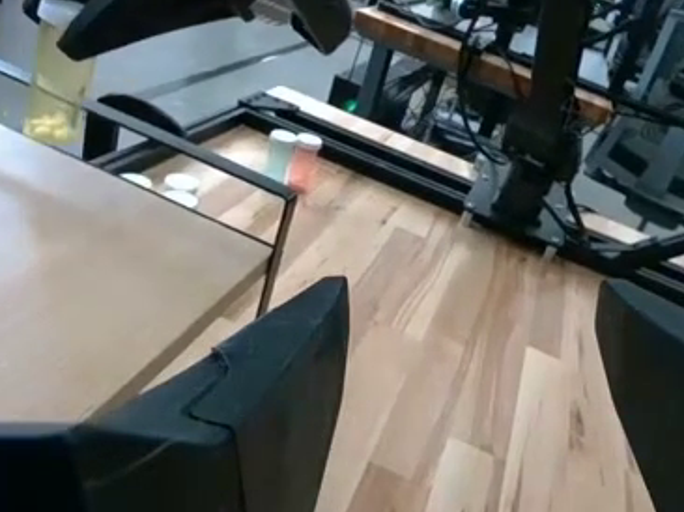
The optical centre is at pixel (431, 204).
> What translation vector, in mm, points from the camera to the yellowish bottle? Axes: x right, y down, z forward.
(-165, -56, 270)
